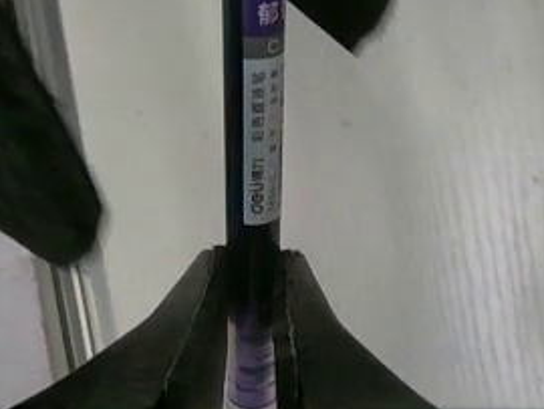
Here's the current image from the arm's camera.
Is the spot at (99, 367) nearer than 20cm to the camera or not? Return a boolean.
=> True
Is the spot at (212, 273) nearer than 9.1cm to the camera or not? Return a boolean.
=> False
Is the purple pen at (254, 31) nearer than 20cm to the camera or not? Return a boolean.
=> True
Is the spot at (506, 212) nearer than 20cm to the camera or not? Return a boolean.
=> False
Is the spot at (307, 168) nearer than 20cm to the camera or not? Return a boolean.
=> False
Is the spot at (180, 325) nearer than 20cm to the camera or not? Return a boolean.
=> True
